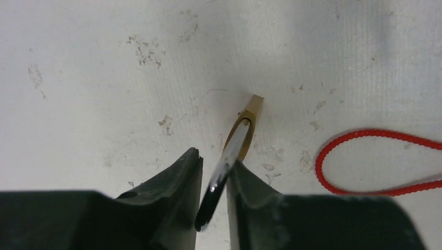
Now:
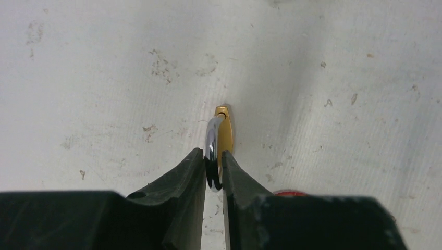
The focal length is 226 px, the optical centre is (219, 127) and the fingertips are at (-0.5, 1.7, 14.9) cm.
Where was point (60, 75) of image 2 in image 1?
[71, 103]
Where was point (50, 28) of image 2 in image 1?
[43, 65]
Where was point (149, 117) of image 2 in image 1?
[159, 109]
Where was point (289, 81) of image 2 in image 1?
out of view
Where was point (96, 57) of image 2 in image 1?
[87, 72]
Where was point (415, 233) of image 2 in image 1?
out of view
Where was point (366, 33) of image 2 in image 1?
out of view
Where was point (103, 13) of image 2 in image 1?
[71, 24]
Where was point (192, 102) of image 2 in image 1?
[191, 75]
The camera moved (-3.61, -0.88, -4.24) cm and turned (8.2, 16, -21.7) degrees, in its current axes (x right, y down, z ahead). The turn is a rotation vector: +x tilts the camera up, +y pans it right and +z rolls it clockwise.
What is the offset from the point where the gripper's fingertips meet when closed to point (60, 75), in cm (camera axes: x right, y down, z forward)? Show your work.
Same point in image 1: (71, 103)
Lens distortion: small
With the camera's turn undone = (71, 103) rotated by (-8.2, -16, 21.7) degrees = (-15, 54)
Shift in x = -15 − 60 = -75 px
Pixels from centre = -15 − 219 = -234 px
Depth = (focal length × move right − pixels from centre × move ahead) ÷ shift = (226 × (-3.61) − (-234) × (-4.24)) ÷ (-75) = (-815.86 − 992.16) ÷ (-75) = -1808.02 ÷ (-75) = 24.1 cm
Right of the camera ≈ -17.2 cm
Down from the camera ≈ -5.7 cm
Offset = (right, down, depth) − fingertips = (-17.2, -5.7, 24.1) − (-0.5, 1.7, 14.9) = (-16.7, -7.4, 9.2) cm
Between the fingers? no
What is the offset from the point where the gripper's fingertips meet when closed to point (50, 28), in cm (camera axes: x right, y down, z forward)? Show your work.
Same point in image 1: (43, 65)
Lens distortion: small
With the camera's turn undone = (43, 65) rotated by (-8.2, -16, 21.7) degrees = (-29, -2)
Shift in x = -29 − 50 = -79 px
Pixels from centre = -29 − 219 = -248 px
Depth = (focal length × move right − pixels from centre × move ahead) ÷ shift = (226 × (-3.61) − (-248) × (-4.24)) ÷ (-79) = (-815.86 − 1051.52) ÷ (-79) = -1867.38 ÷ (-79) = 23.6 cm
Right of the camera ≈ -17.9 cm
Down from the camera ≈ -10.5 cm
Offset = (right, down, depth) − fingertips = (-17.9, -10.5, 23.6) − (-0.5, 1.7, 14.9) = (-17.4, -12.2, 8.7) cm
Between the fingers? no
